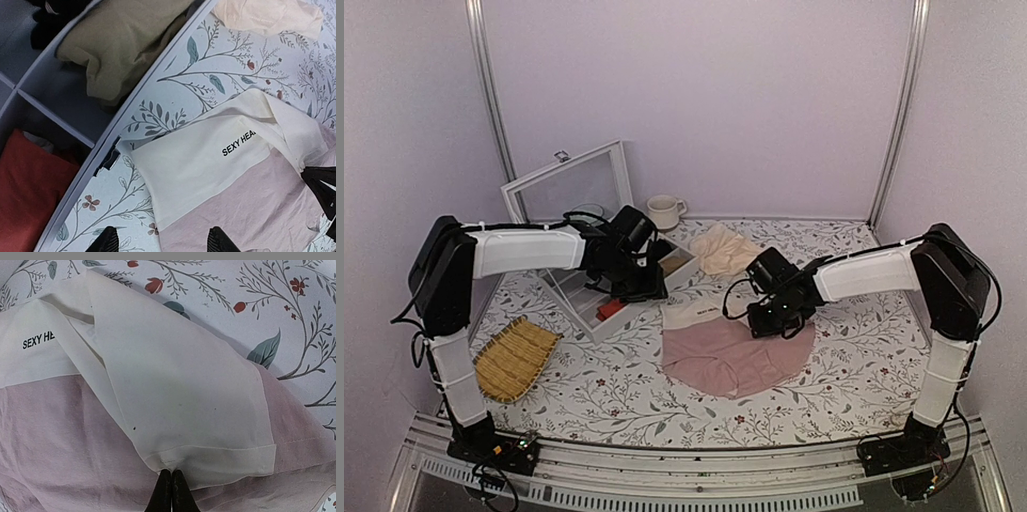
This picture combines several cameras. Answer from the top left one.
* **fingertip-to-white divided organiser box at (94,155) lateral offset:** Left by 3.8cm
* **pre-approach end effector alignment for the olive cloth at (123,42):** Left by 2.3cm, up by 8.9cm
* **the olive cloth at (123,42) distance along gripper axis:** 5.5cm
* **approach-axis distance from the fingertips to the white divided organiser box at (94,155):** 3.0cm
